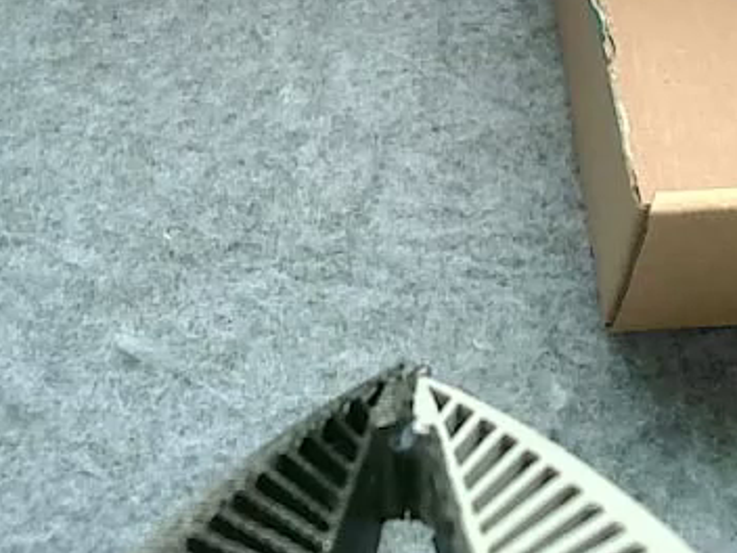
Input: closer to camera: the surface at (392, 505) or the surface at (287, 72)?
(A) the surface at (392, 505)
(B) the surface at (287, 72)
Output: (A)
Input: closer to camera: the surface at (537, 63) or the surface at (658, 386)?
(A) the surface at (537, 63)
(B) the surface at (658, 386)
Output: (B)
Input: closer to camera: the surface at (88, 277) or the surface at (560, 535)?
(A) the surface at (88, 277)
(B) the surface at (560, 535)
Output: (B)
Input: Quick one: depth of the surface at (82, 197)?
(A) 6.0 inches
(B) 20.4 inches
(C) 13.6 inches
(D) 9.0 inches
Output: (D)
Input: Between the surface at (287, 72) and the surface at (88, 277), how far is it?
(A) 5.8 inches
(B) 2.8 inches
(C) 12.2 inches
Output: (B)
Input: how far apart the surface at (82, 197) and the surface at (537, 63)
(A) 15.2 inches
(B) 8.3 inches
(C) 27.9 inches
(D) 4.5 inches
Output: (D)
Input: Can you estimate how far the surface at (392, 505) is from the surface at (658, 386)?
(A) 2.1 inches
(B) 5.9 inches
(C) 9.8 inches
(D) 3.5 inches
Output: (D)
